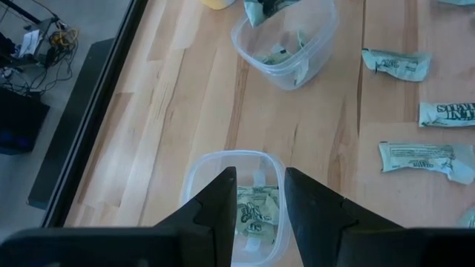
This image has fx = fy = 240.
If the camera rolled a full turn around its lens axis, which side of the image would the green-and-white packet at (404, 66) be on, right or left?
A: left B: right
Answer: B: right
Which side edge, left or right, could the green-and-white packet at (404, 66) reach only after the longer sideways trip?
A: right B: left
Answer: B: left
